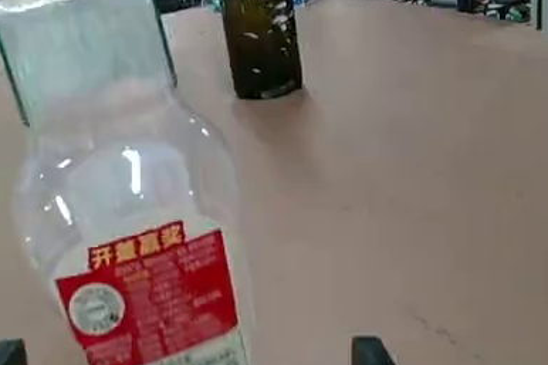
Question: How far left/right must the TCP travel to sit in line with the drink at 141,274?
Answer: 1.1 cm left

